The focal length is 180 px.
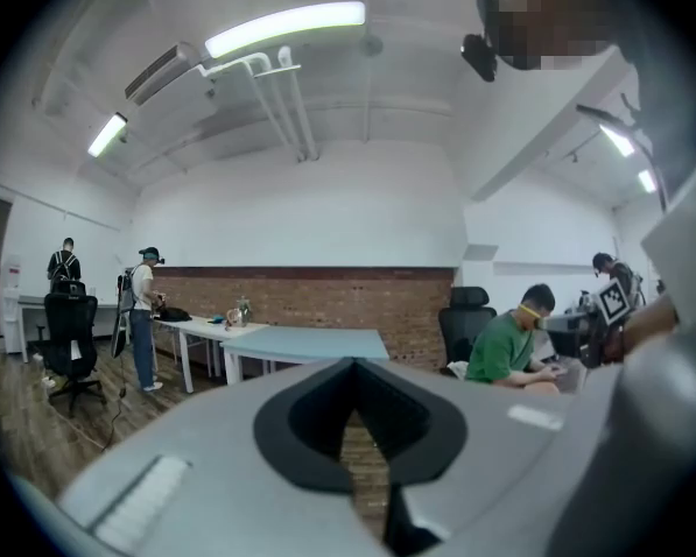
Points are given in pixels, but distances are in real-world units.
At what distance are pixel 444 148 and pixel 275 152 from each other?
7.288ft

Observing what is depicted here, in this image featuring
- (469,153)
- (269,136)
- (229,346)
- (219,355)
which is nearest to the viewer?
(229,346)

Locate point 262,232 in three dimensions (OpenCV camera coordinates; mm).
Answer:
(-953, -514, 1842)

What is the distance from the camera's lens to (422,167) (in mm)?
1820

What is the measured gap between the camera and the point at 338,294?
1.88 m

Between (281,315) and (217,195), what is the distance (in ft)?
5.99

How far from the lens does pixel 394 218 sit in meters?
1.78

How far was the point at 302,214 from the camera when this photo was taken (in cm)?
183.2

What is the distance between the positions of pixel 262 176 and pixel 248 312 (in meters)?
1.67

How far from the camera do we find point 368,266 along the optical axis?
175.8 cm

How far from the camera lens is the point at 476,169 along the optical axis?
4.539 feet

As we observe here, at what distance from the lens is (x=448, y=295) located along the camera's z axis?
72.18 inches

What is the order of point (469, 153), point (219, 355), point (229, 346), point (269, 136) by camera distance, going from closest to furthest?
point (229, 346), point (469, 153), point (269, 136), point (219, 355)

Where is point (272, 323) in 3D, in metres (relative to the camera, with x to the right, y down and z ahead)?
(-0.856, 0.510, 1.889)

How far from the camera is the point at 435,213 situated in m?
1.77

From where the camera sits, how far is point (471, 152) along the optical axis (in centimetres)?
138.3

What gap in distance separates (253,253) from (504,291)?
2851mm

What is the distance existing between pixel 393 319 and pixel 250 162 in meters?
2.69

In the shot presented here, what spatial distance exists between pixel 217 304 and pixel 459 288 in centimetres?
264.6

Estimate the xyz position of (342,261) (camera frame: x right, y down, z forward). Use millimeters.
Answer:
(-59, -171, 1773)

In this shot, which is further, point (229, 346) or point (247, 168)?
point (247, 168)

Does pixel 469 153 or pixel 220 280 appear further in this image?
pixel 220 280

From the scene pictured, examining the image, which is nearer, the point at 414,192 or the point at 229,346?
the point at 229,346
